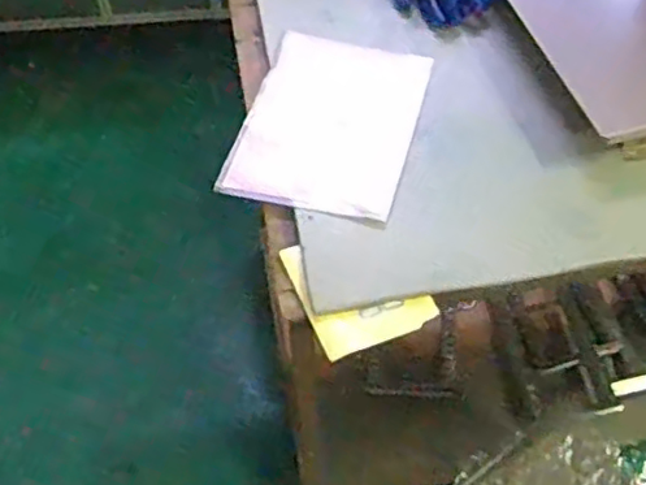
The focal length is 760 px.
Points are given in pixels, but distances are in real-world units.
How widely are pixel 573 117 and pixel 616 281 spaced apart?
28.43 inches

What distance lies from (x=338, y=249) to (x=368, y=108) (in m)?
0.241

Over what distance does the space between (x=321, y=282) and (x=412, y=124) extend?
0.935 ft

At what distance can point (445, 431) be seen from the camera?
4.130ft

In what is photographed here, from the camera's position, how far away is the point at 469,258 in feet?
2.955

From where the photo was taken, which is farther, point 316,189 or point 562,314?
point 562,314

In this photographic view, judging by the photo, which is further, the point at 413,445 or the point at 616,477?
the point at 413,445

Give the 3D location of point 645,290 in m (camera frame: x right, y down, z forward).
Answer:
(0.718, 0.107, 1.619)

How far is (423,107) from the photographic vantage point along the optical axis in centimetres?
106.7

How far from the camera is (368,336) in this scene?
859 mm

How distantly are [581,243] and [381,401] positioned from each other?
1.863ft

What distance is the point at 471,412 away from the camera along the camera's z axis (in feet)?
4.116

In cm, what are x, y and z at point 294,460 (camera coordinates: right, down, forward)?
(-4.6, 37.7, 132.5)

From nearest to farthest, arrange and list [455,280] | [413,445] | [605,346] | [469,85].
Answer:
[455,280] → [469,85] → [413,445] → [605,346]

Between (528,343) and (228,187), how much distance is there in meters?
0.922

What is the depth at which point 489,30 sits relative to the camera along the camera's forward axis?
115.7 cm

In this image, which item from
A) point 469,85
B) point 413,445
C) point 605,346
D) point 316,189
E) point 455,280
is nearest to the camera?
point 455,280

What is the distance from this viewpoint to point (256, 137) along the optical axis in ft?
3.371

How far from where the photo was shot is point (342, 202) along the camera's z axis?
0.968 metres

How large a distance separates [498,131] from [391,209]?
0.674 feet

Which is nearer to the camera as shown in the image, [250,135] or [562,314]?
[250,135]

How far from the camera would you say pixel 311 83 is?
1.083 meters

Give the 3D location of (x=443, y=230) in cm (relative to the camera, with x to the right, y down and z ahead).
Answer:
(15.1, -1.4, 93.0)
